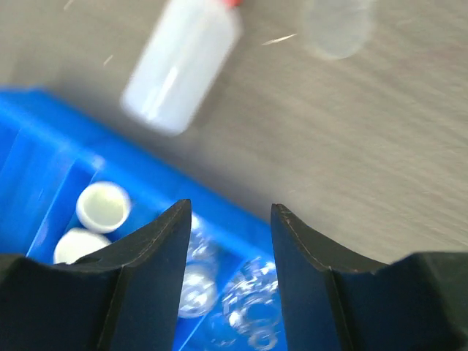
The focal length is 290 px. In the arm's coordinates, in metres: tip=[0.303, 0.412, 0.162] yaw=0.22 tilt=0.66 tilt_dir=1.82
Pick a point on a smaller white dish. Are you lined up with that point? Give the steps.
Smaller white dish: pixel (103, 204)
Spot straight below the gripper: (235, 162)
Offset right in the image ≈ -0.118 m
Offset up in the image ≈ -0.033 m
Image right, in the arm's axes = (cos(yaw), sin(yaw)) = (cos(0.22), sin(0.22)) = (0.976, 0.218)
Image up, in the arm's axes = (-sin(yaw), cos(yaw)) = (-0.218, 0.976)
Move = offset right * image right + offset up * image up = -0.118 * (0.976, 0.218) + (-0.033) * (-0.218, 0.976) = (-0.108, -0.058) m
New position = tip + move = (0.303, 0.412) + (-0.108, -0.058) = (0.195, 0.354) m
Distance to move = sqrt((-0.108)^2 + (-0.058)^2) = 0.123 m
Lined up (within 0.02 m)? 0.123 >= 0.02, so no
